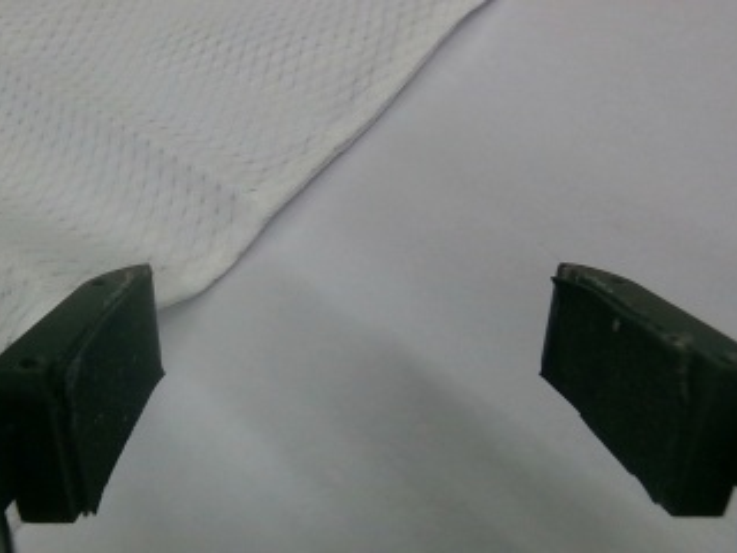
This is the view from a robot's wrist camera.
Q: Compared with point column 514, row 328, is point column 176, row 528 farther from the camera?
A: Nope.
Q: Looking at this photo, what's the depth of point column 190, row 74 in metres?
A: 0.199m.
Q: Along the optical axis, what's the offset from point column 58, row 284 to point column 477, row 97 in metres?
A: 0.060m.
